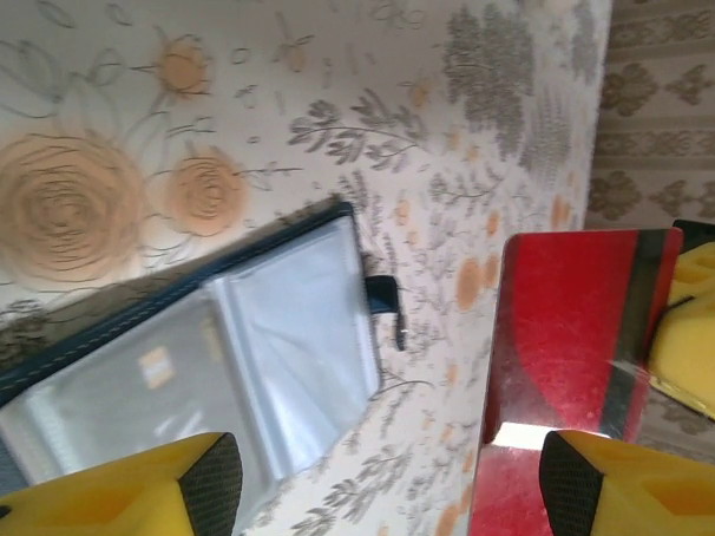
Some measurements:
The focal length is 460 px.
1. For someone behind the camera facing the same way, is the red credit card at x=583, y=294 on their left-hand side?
no
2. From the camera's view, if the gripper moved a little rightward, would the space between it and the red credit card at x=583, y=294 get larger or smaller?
smaller
